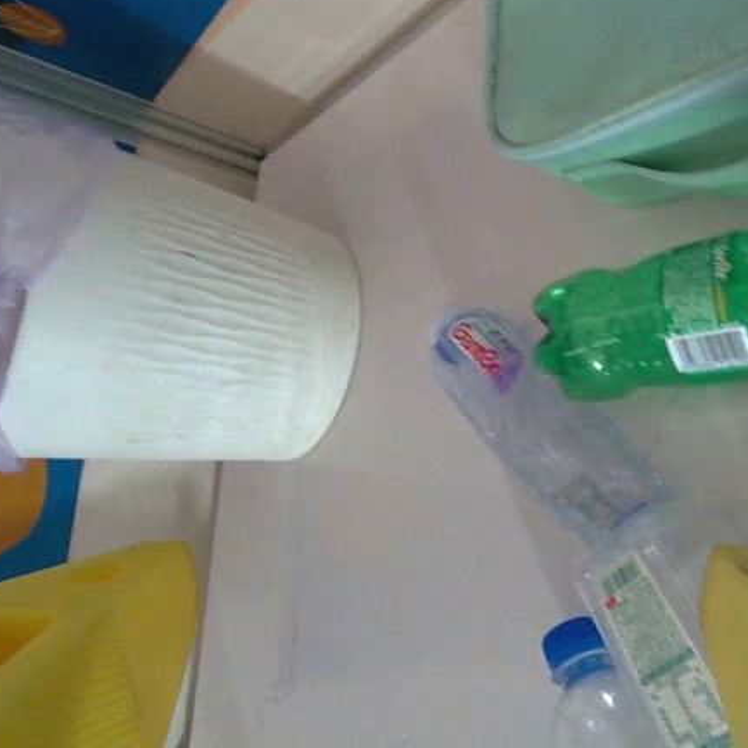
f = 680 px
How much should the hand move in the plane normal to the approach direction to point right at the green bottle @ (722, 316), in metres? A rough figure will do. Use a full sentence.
To line the gripper up with the green bottle @ (722, 316) in its own frame, it should move 0.10 m to the right and 0.04 m down.
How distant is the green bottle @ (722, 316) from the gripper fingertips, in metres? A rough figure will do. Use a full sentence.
The straight-line distance between the gripper tips and the green bottle @ (722, 316) is 0.20 m.
